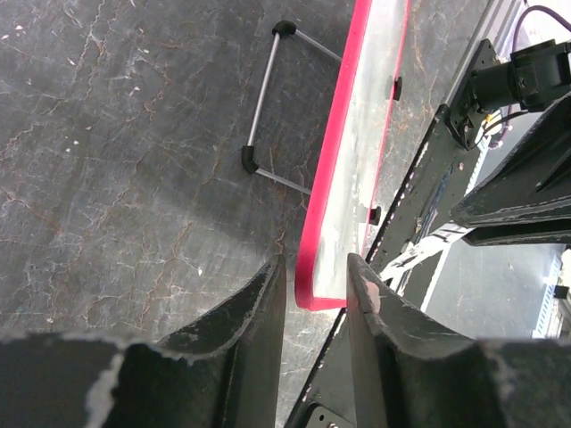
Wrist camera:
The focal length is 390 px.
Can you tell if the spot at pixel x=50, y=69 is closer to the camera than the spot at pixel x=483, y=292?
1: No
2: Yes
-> 2
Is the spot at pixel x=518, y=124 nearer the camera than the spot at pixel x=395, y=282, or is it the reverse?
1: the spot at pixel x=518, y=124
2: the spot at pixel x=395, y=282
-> 2
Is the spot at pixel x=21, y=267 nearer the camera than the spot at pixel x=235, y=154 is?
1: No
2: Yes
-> 2
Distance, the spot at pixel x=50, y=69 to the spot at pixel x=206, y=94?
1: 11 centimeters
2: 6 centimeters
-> 1
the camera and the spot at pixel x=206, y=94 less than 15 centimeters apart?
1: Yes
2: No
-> 2
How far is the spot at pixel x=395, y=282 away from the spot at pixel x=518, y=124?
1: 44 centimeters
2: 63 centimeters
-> 1
